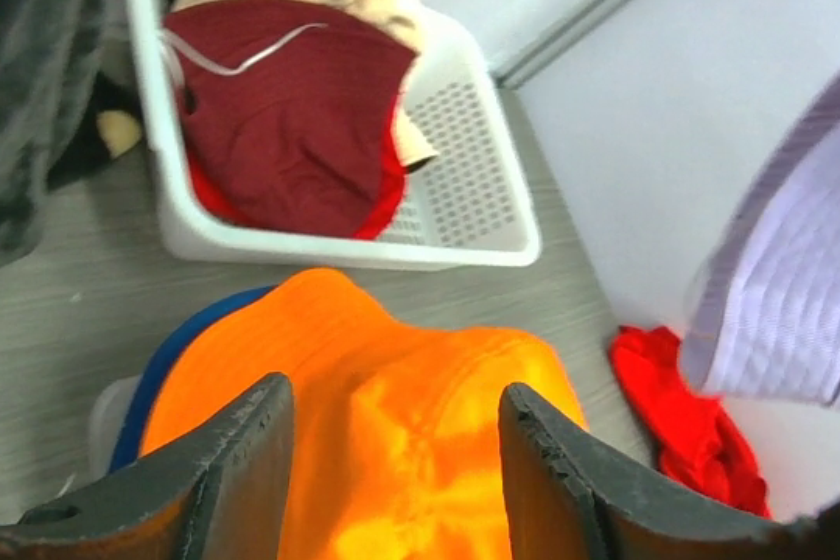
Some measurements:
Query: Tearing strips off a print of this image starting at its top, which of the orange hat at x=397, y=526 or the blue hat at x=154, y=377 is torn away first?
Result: the blue hat
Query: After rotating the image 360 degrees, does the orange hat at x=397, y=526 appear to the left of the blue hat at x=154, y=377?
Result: no
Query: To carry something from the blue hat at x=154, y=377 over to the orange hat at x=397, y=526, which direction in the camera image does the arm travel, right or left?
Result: right
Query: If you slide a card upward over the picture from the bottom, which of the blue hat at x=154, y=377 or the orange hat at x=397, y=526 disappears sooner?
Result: the orange hat
